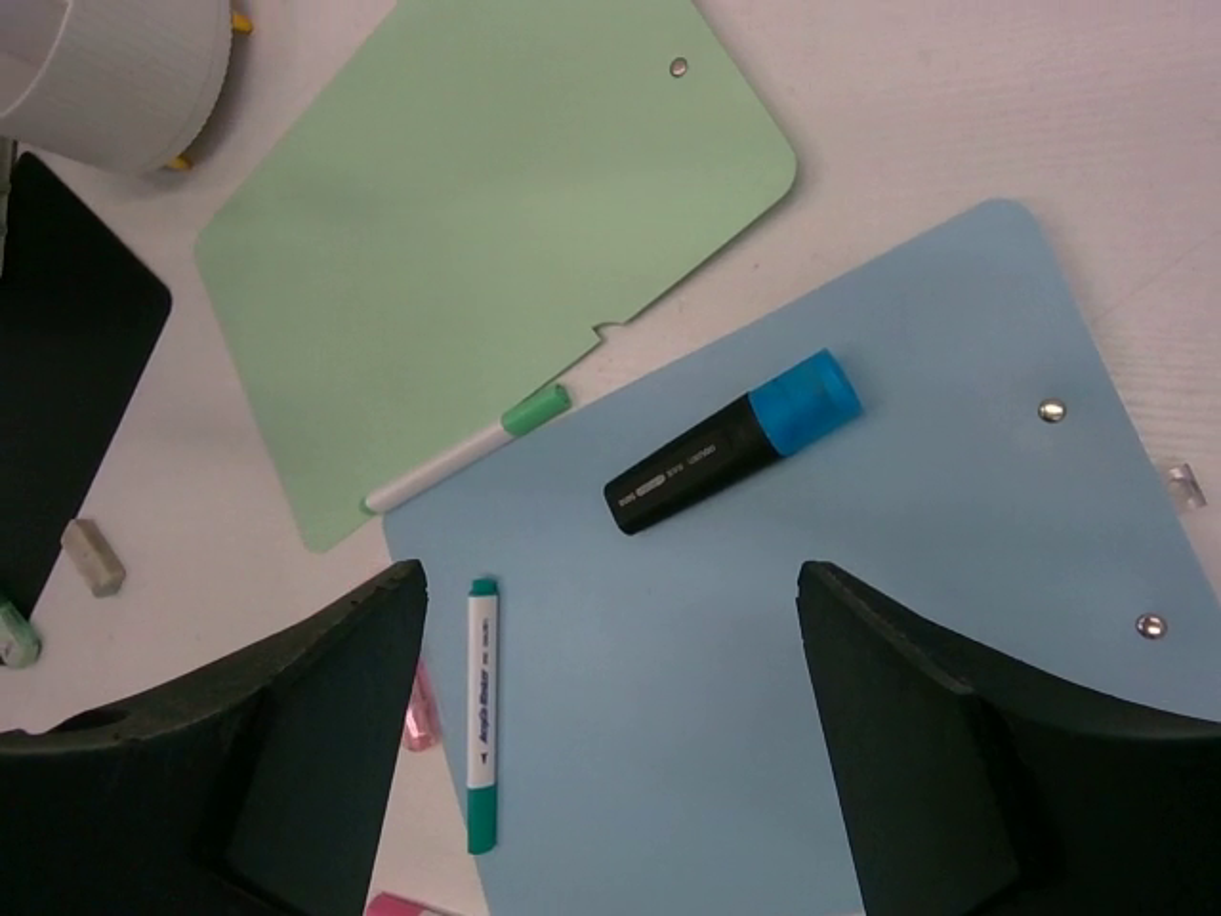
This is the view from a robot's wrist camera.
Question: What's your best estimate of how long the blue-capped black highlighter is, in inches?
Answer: Somewhere around 4.1in.

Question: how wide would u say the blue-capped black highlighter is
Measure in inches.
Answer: The blue-capped black highlighter: about 1.0in.

